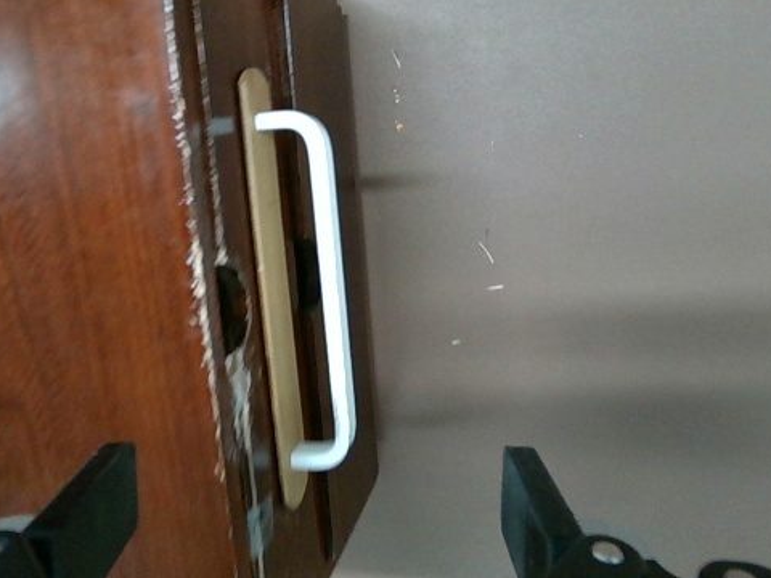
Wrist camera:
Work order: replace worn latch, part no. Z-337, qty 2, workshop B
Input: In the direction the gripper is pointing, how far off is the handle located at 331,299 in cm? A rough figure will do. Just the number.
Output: 11
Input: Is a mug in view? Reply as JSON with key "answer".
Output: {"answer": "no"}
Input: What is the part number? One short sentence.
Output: The part number is Z-337.
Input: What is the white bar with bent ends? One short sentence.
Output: It is a handle.
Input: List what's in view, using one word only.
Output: Handle
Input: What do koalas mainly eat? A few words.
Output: Eucalyptus leaves
